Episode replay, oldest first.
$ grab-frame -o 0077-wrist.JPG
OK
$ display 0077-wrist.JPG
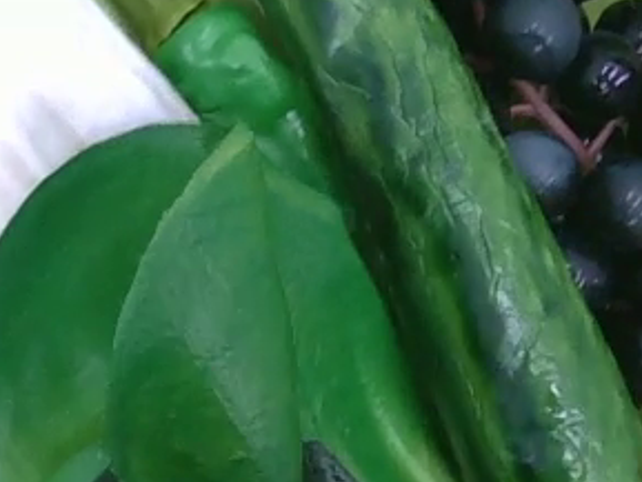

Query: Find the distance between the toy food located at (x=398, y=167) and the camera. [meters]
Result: 0.164m.
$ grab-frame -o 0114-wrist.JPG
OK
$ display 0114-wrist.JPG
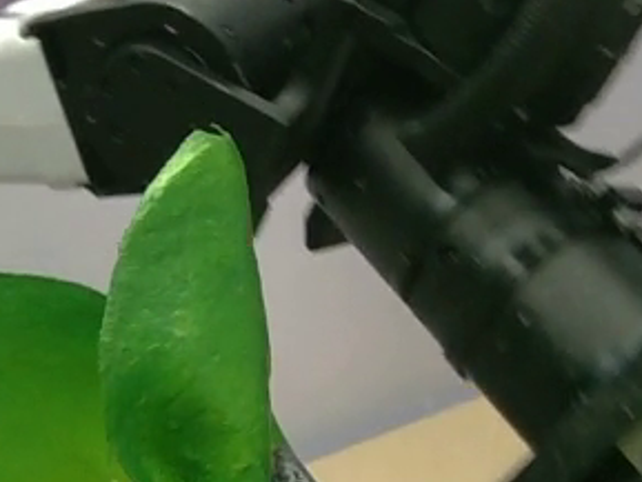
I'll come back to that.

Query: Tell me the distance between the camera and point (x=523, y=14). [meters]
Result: 0.215m.
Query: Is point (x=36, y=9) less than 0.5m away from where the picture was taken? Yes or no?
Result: Yes.
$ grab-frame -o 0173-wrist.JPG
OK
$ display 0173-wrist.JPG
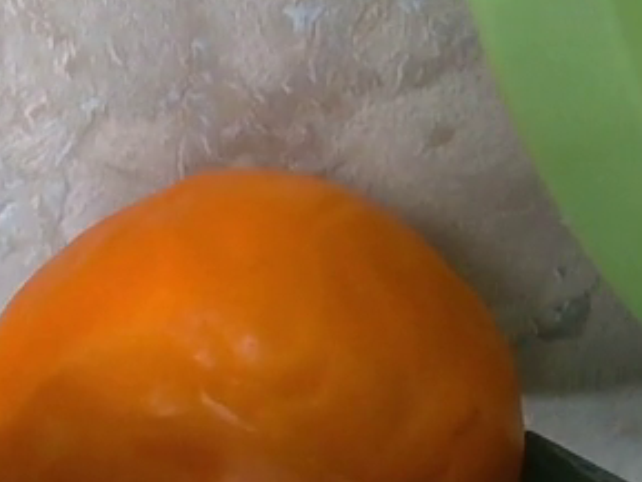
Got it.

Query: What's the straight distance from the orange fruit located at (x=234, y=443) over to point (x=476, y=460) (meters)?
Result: 0.032m.
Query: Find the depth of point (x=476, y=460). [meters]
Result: 0.123m.
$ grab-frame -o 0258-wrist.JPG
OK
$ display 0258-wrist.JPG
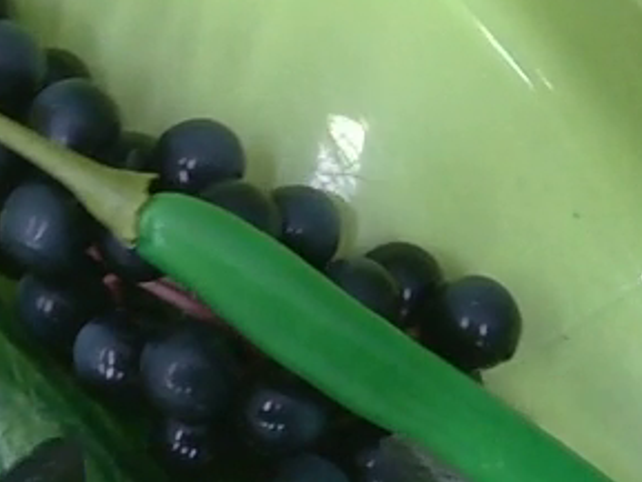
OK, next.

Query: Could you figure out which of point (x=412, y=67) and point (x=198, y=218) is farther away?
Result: Point (x=412, y=67).
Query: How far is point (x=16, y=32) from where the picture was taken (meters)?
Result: 0.189m.
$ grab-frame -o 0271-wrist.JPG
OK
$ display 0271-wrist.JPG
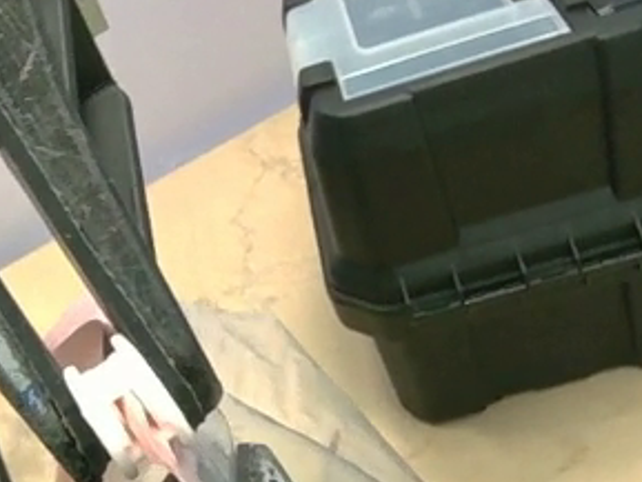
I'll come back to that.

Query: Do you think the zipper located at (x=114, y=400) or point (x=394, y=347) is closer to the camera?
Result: The zipper located at (x=114, y=400).
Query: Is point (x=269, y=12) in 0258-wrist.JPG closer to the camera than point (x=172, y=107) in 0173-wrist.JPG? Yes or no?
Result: No.
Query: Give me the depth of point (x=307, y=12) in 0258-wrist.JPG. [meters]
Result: 0.209m.
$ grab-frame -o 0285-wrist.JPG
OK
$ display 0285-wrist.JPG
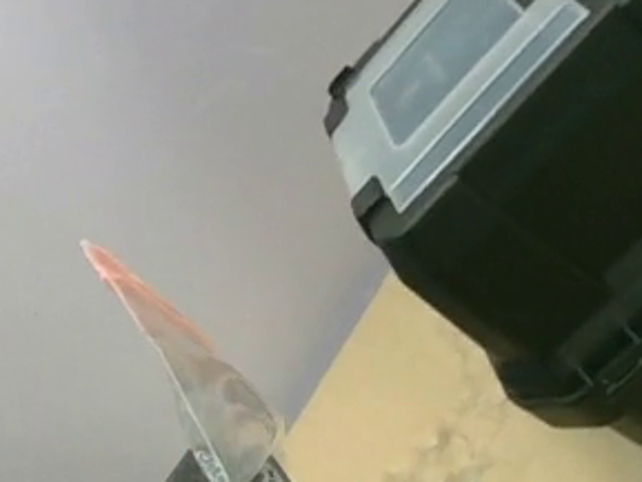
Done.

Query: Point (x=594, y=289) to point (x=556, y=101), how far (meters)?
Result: 0.078m.
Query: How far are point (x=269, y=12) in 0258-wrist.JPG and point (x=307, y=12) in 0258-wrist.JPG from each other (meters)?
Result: 0.008m.
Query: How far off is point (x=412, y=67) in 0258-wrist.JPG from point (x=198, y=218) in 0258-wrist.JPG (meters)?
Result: 0.072m.
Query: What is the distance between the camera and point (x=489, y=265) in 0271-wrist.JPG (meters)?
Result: 0.458m.
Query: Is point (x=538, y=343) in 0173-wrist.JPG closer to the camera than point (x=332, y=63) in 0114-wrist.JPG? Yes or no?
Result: Yes.
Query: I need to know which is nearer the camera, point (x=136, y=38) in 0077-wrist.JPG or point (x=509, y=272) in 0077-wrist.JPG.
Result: Point (x=509, y=272) in 0077-wrist.JPG.
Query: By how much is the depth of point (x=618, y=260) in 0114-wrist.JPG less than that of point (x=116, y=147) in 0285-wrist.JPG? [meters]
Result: 0.491m.
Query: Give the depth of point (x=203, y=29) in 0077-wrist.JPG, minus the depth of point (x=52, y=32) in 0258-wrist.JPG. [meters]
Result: -0.033m.
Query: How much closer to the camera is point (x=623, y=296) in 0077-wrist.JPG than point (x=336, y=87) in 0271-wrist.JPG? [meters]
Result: 0.249m.
